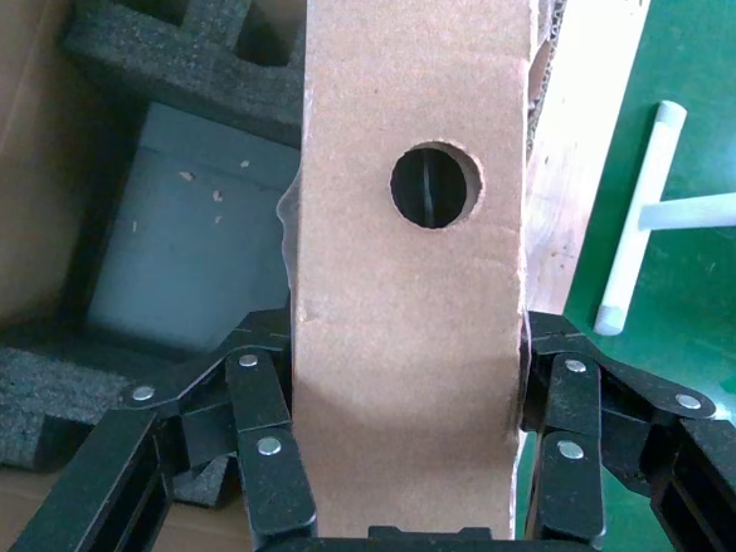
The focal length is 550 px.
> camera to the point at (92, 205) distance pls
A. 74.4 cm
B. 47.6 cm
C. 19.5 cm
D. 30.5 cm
B
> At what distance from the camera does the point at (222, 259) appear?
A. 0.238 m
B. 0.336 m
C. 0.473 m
C
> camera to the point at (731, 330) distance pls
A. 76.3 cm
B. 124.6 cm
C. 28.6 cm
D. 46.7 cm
B
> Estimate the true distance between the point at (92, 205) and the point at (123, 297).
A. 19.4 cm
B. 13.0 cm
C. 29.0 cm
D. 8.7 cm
D
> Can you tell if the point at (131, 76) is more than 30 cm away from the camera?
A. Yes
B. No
A
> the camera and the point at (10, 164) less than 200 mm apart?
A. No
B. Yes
A
